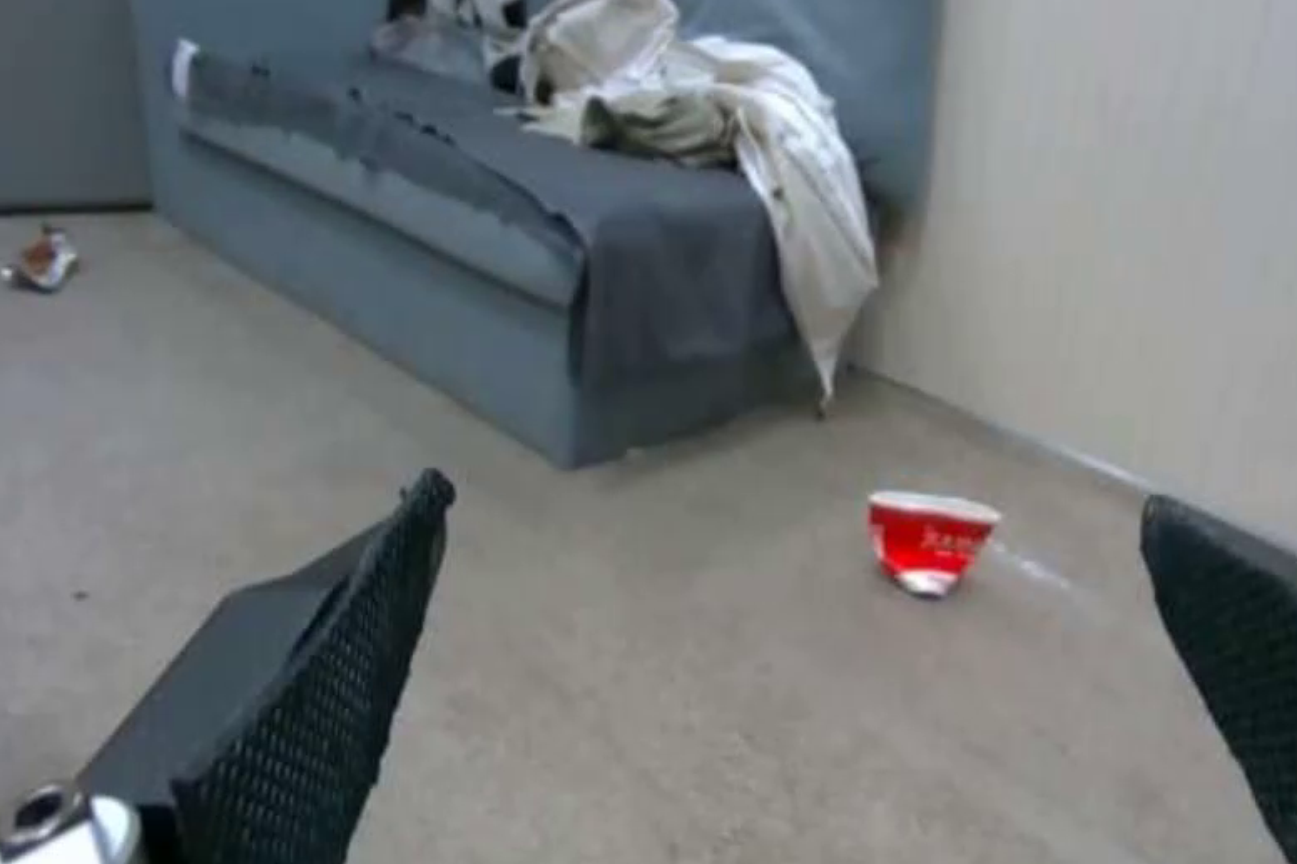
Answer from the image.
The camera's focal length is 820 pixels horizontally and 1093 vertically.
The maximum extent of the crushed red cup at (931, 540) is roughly 127 millimeters.
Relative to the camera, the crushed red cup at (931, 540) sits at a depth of 951 millimeters.
